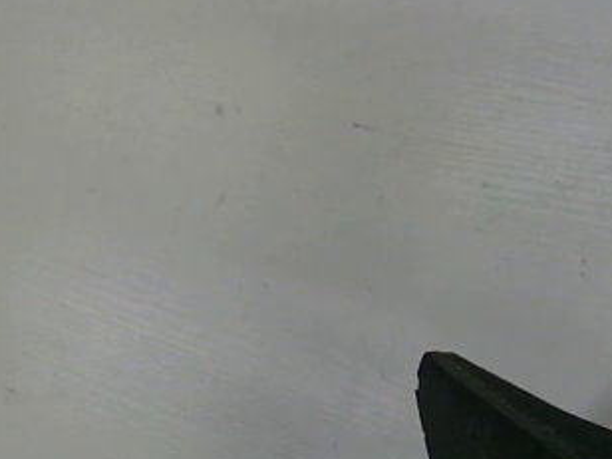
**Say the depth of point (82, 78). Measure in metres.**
Around 0.351 metres.

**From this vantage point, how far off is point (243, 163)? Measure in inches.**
13.1 inches or so.

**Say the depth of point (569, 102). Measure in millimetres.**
Its depth is about 303 millimetres.

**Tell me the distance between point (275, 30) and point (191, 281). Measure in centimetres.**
I get 11.1 centimetres.

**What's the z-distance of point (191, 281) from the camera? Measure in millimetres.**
Approximately 335 millimetres.

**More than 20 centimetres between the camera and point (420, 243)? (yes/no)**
yes

